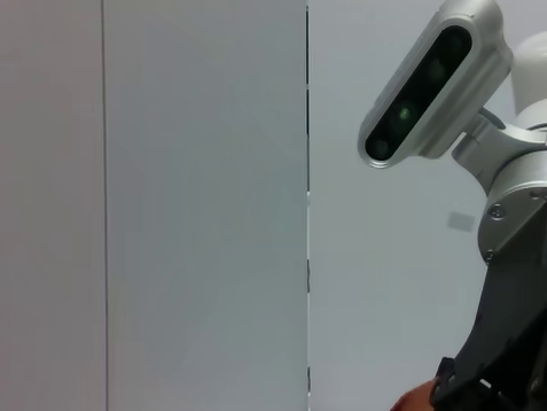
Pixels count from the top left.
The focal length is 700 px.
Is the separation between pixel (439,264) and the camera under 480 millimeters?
no
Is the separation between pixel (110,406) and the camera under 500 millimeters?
no
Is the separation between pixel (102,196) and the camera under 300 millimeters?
no
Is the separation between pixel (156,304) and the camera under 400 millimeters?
no
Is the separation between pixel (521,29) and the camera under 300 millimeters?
no
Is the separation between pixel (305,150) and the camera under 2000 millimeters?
yes
